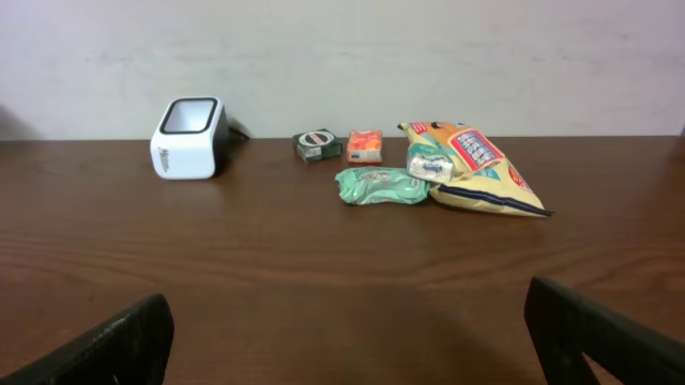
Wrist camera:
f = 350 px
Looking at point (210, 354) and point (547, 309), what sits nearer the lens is point (547, 309).
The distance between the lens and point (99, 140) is 0.636 m.
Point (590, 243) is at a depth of 0.360 m.
